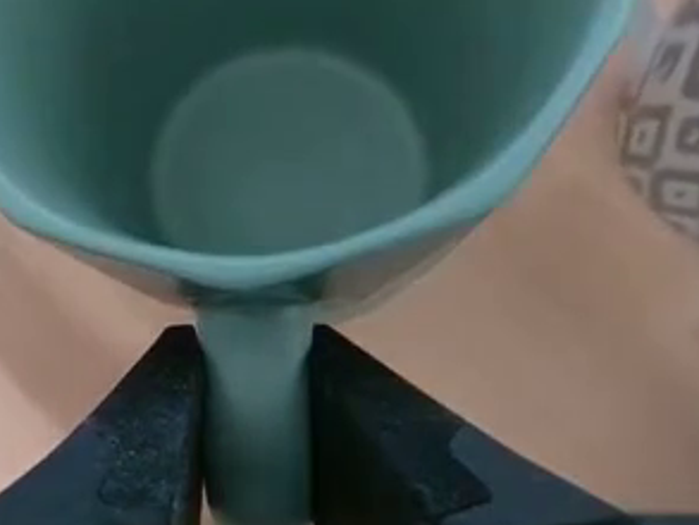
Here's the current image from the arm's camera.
distance from camera to the spot at pixel <695, 297>? Tell me briefly.
The range from the camera to the spot at pixel <695, 297> is 9.5 inches.
distance from camera to the spot at pixel <163, 416>? Tell me briefly.
The range from the camera to the spot at pixel <163, 416> is 2.9 inches.
distance from camera to the spot at pixel <697, 392>? Tell me briefly.
The range from the camera to the spot at pixel <697, 392> is 9.2 inches.
